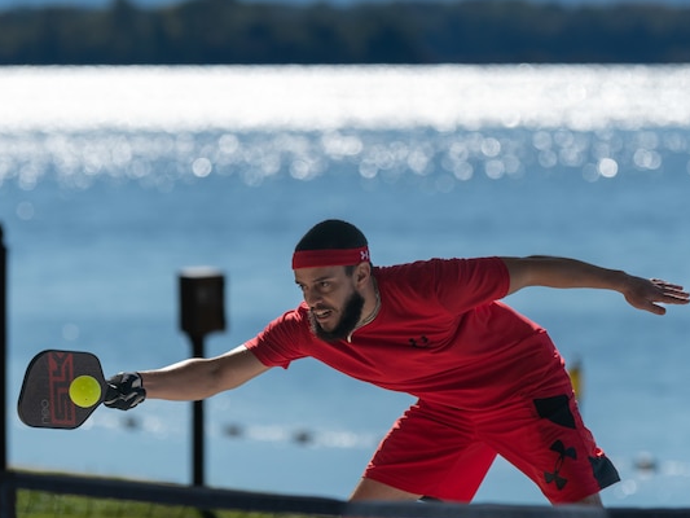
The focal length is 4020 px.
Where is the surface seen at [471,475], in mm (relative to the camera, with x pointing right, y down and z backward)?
(402, 687, -12705)

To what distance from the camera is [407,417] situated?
12.7 meters

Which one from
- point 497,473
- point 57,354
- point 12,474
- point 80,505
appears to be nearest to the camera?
point 12,474

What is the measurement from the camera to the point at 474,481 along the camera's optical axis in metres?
12.7

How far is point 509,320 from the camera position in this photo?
12.3 meters

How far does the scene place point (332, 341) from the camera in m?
12.0

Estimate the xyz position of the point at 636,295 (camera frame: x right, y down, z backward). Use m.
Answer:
(0.85, 0.11, -11.64)

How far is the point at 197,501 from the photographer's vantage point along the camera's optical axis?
30.3ft

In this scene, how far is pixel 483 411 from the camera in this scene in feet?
40.2

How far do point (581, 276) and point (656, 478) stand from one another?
104ft

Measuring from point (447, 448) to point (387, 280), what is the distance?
84 cm

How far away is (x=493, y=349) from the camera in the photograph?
1216 cm

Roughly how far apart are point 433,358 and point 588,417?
49184 mm

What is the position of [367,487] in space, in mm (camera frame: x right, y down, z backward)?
(69, 714, -12547)

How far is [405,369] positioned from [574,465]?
602 millimetres

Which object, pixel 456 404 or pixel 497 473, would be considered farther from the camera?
pixel 497 473

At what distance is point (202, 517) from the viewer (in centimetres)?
2534

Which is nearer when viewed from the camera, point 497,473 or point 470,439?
point 470,439

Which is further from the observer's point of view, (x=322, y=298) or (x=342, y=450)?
(x=342, y=450)

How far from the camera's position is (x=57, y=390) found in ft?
35.7

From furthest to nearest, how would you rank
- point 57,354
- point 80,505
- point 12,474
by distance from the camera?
point 80,505
point 57,354
point 12,474

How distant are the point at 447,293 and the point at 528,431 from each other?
1.92ft

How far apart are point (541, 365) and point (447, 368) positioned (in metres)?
0.29
